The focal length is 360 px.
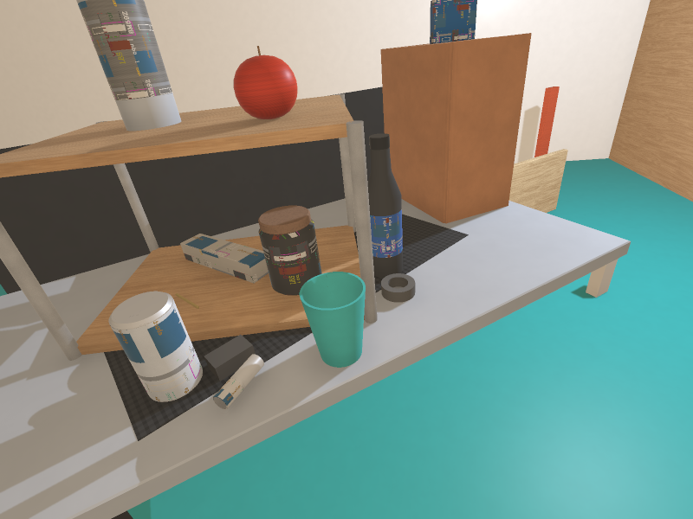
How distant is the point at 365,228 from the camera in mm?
447

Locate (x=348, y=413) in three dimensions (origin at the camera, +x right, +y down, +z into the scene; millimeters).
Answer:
(8, 602, 1414)

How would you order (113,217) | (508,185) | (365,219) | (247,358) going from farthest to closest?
1. (113,217)
2. (508,185)
3. (247,358)
4. (365,219)

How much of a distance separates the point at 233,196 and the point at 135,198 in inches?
13.66

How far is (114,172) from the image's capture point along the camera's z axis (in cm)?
88.9

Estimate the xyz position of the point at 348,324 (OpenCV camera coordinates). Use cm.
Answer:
(0.2, 7.5, 41.6)

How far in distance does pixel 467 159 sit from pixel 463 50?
196 millimetres

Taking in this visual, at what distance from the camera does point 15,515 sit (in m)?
0.338

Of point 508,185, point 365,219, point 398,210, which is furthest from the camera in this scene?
point 508,185

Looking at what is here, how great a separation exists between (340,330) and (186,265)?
0.419m

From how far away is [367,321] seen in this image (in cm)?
52.2

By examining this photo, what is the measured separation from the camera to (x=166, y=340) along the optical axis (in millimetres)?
399

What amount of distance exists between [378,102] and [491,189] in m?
0.540

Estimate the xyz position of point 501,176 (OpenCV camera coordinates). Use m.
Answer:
(0.338, -0.180, 0.784)

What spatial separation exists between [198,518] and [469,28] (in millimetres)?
1527

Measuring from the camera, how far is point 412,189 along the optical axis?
2.841 feet

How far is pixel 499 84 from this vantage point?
2.236 feet

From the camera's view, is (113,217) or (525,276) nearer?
(525,276)

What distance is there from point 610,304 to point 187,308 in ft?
6.577

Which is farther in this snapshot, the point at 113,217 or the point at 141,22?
the point at 113,217

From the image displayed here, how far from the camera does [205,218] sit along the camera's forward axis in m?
1.037

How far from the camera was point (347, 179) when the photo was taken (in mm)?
728

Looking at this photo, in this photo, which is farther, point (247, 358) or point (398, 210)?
point (398, 210)
